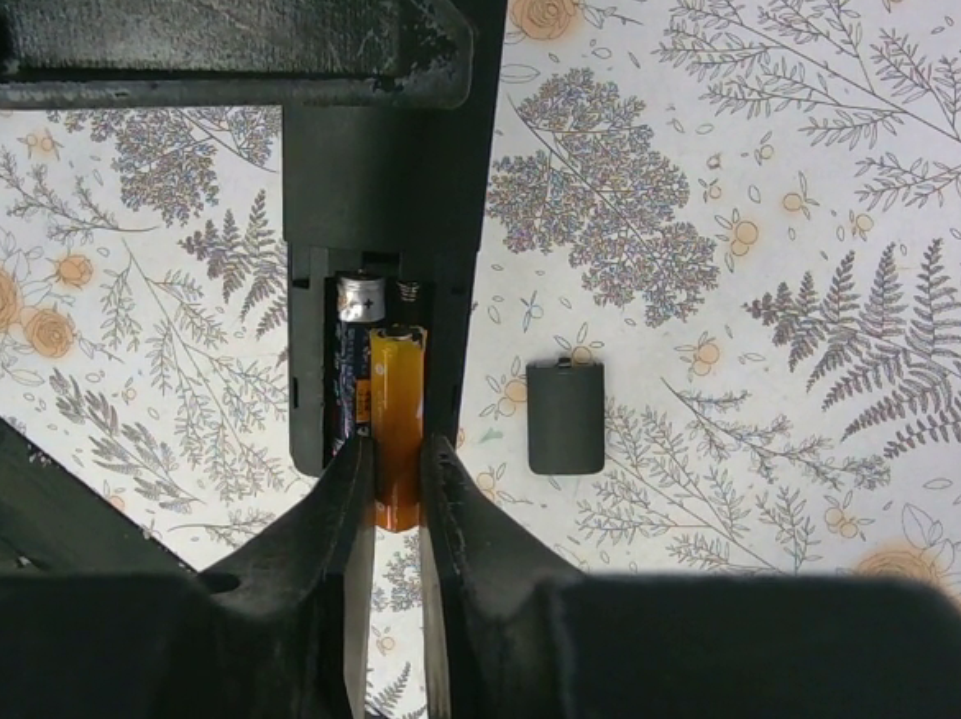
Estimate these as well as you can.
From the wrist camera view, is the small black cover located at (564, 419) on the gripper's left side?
Nope.
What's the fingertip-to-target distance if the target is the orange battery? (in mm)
About 16 mm.
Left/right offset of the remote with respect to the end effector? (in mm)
Left: 2 mm.
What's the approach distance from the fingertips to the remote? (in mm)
About 25 mm.
